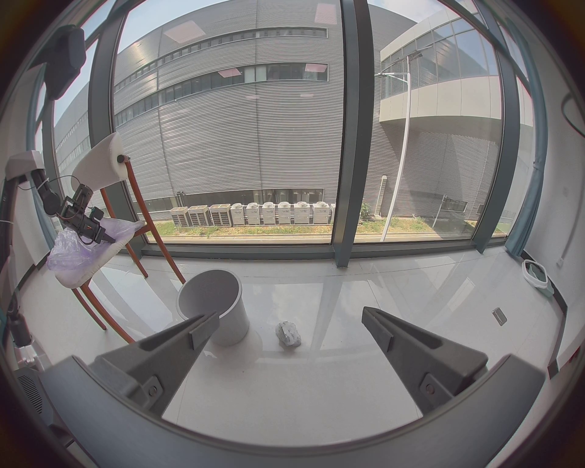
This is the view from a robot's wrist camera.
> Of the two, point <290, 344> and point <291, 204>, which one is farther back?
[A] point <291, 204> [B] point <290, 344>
[A] point <291, 204>
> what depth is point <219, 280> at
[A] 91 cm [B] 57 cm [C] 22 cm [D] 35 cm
[B] 57 cm
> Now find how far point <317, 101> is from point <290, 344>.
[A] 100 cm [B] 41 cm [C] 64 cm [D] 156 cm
[A] 100 cm
